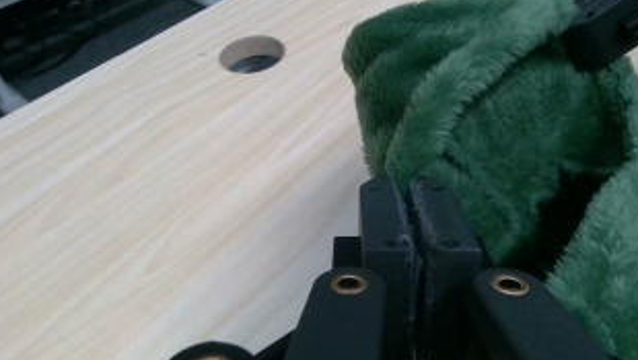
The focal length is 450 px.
(1) In this picture, how far from the camera is pixel (97, 342)?
(a) 15 in (b) 8 in
Solution: (b)
(2) Does pixel (36, 46) appear closer to the camera than pixel (427, 112) in this picture?
(a) No (b) Yes
Solution: (a)
(3) What depth would a depth sensor at the camera report for pixel (81, 105)?
(a) 8 in (b) 34 in (c) 21 in (d) 13 in
Solution: (d)
(4) Based on this photo, what's the distance between pixel (36, 46) and pixel (427, 112)?
(a) 117 in (b) 76 in (c) 49 in (d) 182 in
Solution: (b)
